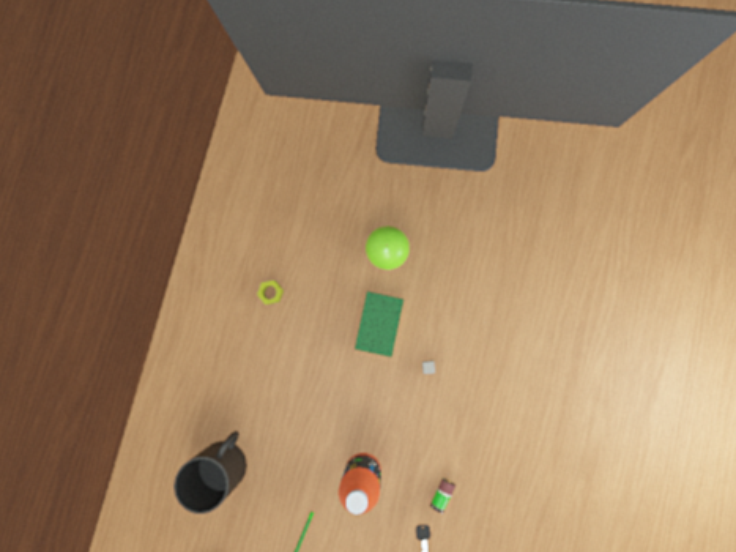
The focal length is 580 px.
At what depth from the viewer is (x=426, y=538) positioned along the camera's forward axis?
40.06 inches

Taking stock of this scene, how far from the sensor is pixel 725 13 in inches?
23.47

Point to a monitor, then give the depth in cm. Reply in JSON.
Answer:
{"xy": [454, 41], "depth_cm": 72.4}

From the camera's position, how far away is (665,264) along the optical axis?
102.6 centimetres

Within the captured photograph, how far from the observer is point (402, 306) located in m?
1.014

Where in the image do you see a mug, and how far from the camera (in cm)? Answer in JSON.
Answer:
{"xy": [208, 478], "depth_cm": 104.0}

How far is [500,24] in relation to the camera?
66.8 centimetres

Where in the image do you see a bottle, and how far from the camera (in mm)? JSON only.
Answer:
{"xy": [360, 483], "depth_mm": 896}

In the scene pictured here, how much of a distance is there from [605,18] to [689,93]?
0.530m

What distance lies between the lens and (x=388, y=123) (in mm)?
1054

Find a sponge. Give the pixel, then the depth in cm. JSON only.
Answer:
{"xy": [379, 324], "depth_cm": 101.3}

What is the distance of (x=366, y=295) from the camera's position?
1017mm

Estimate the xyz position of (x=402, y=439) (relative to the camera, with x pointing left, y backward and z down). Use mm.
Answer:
(-61, -1031, 283)

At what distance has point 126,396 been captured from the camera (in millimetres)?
1930

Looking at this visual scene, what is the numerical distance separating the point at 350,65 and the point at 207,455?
63.8cm

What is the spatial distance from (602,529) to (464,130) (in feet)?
2.409

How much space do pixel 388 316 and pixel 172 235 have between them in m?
1.177

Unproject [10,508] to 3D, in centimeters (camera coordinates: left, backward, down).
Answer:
(112.5, -192.8, 72.9)
